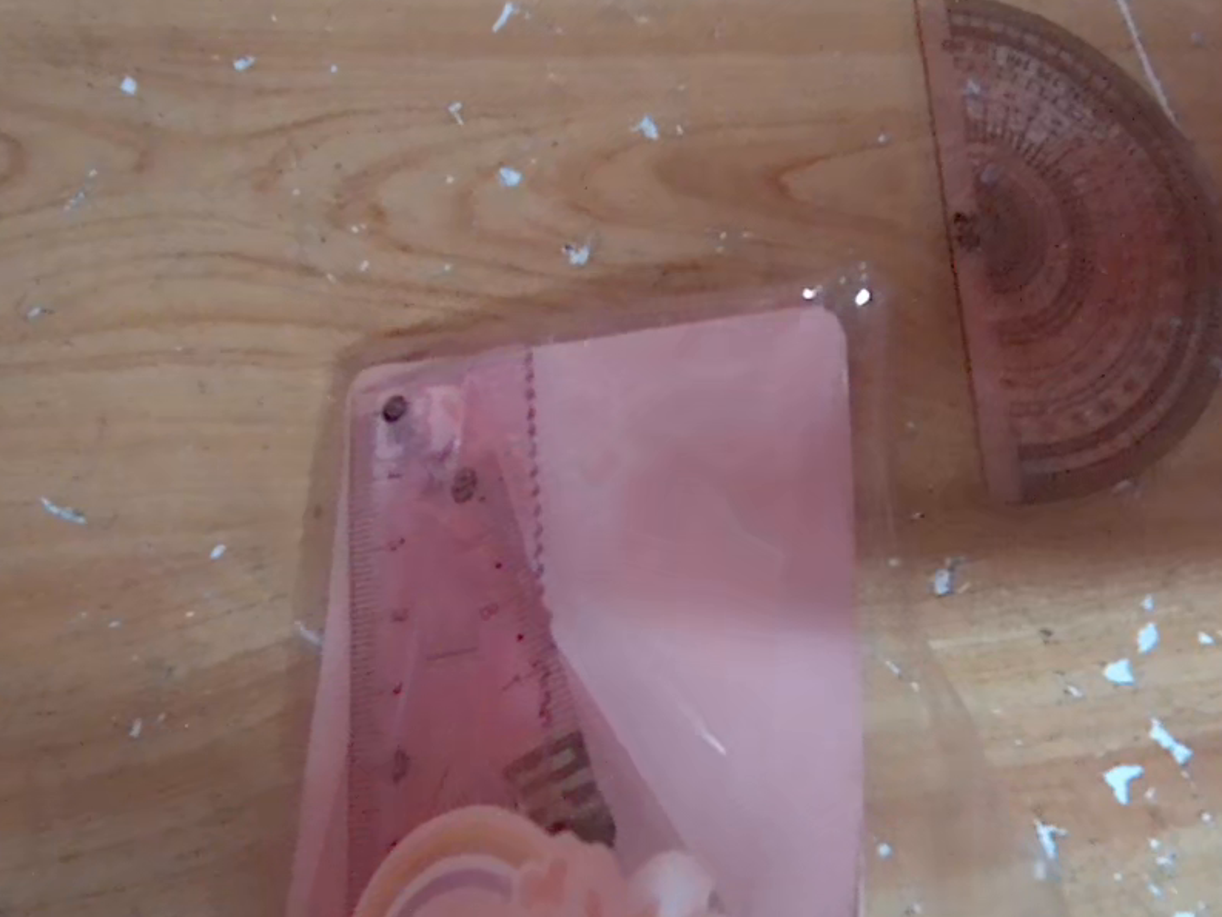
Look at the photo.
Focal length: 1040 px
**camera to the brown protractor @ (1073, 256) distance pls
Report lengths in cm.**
19.5 cm

